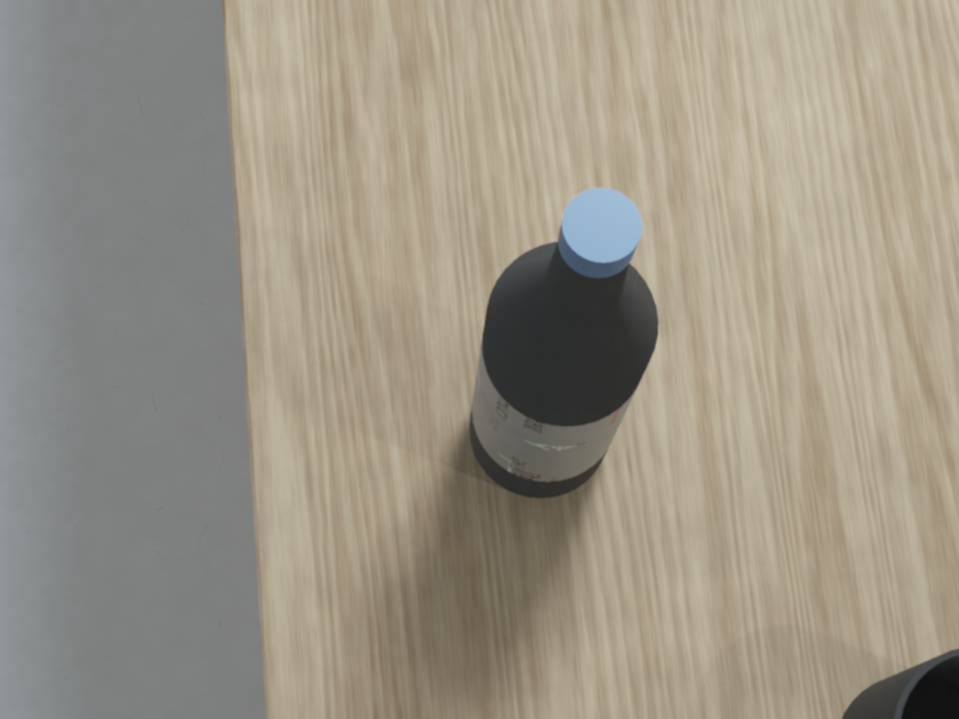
- distance from camera to the bottle @ x=563, y=351? [meters]
- 0.714 m
- distance camera the spot at pixel x=926, y=631
[meters]
- 0.906 m
- Which is farther away in this picture, the spot at pixel x=422, y=372 or the spot at pixel x=533, y=429?
- The spot at pixel x=422, y=372
- In this picture, how far from the camera is the spot at pixel x=947, y=709? [meters]
- 0.890 m
- So how far away from us is the spot at pixel x=430, y=226 in this picture? [meters]
- 0.961 m
